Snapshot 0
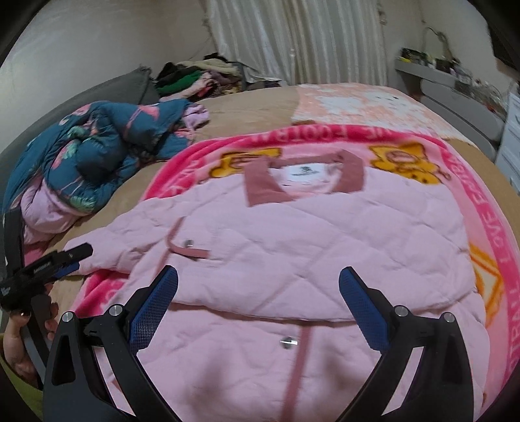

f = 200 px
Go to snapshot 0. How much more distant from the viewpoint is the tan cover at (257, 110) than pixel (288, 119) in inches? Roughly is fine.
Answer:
7 inches
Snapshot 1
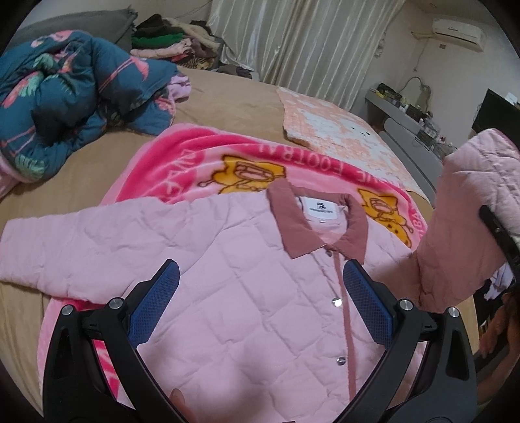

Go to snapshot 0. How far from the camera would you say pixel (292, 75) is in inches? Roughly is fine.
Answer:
78 inches
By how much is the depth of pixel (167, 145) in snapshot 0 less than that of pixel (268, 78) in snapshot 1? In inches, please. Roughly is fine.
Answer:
55 inches
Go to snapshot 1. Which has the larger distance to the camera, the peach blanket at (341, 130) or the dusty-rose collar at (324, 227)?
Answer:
the peach blanket
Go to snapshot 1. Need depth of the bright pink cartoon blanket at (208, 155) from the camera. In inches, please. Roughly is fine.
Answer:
18 inches
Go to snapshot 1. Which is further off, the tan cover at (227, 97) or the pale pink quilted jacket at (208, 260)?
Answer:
the tan cover
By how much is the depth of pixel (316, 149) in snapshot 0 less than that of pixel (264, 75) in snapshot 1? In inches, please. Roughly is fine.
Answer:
61 inches
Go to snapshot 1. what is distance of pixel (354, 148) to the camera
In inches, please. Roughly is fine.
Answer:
32 inches
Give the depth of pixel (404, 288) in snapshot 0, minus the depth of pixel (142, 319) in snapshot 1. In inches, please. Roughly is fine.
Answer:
4 inches
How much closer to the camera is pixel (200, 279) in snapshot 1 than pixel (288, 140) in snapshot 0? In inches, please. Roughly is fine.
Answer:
11 inches
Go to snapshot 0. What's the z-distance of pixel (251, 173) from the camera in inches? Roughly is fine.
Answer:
15 inches
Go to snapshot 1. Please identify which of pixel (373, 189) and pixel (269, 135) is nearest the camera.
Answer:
pixel (373, 189)
